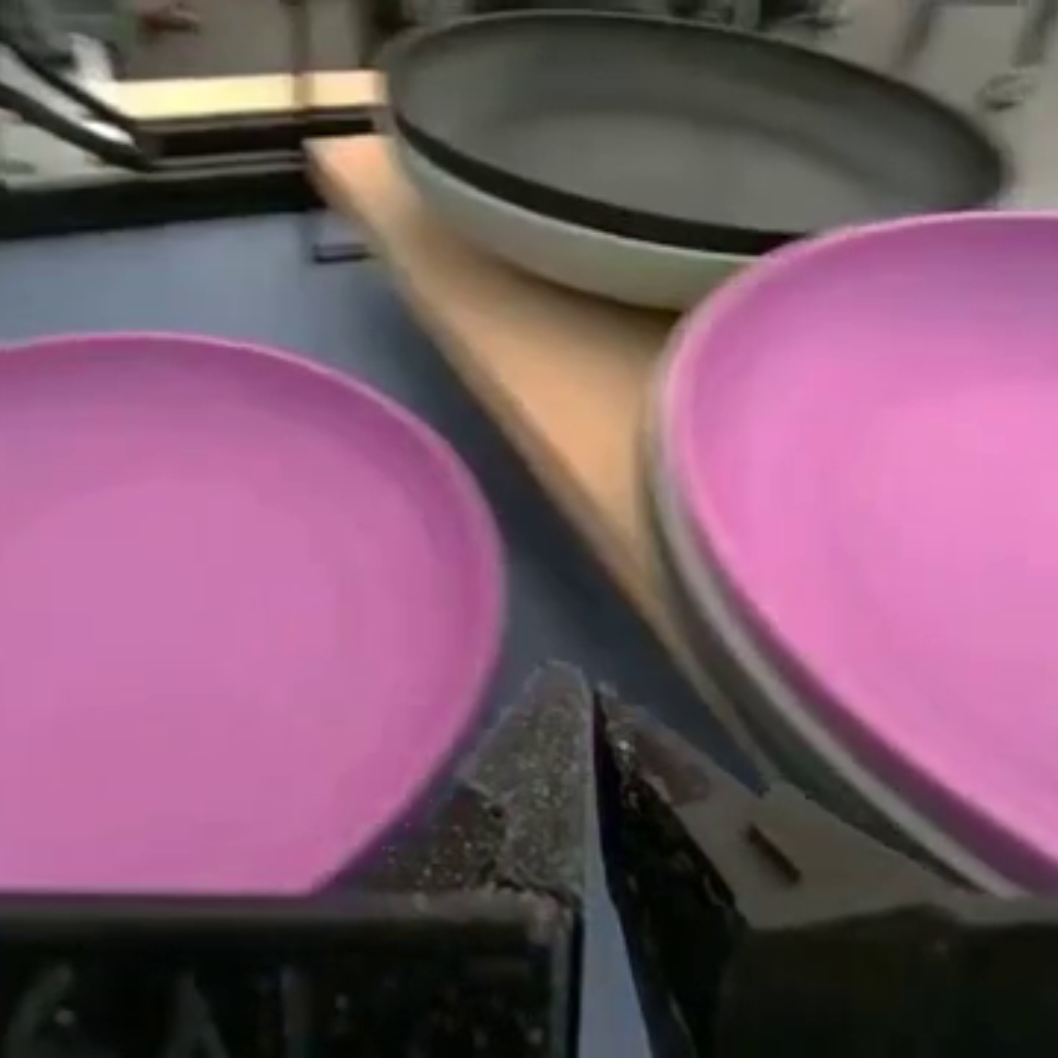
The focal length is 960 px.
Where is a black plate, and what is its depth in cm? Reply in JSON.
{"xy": [683, 133], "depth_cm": 33.5}
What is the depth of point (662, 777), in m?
0.077
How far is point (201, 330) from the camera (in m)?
0.330
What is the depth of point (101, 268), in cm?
35.6
